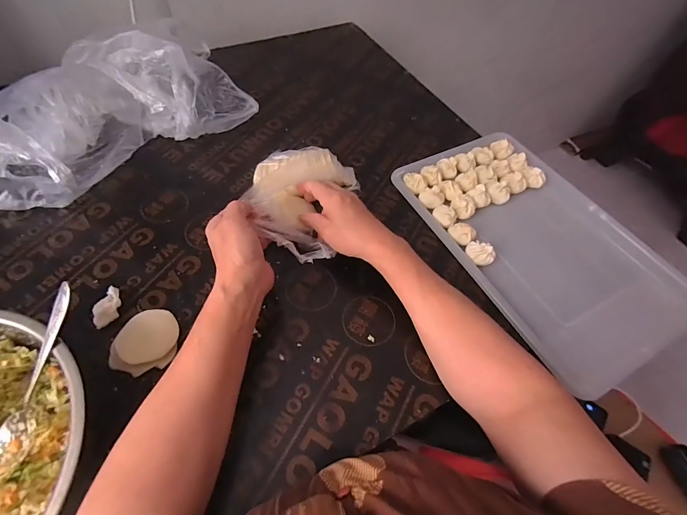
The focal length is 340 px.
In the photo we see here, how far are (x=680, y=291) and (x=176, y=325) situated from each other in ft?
1.983

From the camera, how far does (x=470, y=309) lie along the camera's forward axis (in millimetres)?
348

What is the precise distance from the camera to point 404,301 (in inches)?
14.53

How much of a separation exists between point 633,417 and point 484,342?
0.569 meters

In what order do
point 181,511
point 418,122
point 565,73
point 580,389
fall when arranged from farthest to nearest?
1. point 565,73
2. point 418,122
3. point 580,389
4. point 181,511

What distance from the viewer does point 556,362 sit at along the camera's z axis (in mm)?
366

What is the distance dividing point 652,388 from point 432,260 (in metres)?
1.222

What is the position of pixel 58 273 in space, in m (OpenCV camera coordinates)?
(-0.345, 0.019, 0.405)

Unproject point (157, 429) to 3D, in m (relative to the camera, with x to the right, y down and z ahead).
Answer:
(-0.140, 0.129, 0.251)

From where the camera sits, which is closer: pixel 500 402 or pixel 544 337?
pixel 500 402

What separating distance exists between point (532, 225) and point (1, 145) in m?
0.655

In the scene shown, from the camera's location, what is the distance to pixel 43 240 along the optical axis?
1.408 feet

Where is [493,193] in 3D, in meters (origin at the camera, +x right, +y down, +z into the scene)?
(0.219, -0.094, 0.488)

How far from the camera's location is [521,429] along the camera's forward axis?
274 mm

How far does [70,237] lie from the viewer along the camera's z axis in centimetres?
43.3

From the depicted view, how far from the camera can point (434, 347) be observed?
1.153ft

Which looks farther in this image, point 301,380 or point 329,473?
point 301,380

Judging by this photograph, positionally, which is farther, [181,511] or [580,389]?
[580,389]

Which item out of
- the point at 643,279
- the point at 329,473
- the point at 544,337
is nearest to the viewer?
the point at 329,473

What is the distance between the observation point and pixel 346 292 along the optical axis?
0.414 m

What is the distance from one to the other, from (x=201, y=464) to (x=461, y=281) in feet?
1.103

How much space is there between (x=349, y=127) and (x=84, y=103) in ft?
1.307

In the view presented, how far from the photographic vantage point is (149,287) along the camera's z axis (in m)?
0.404
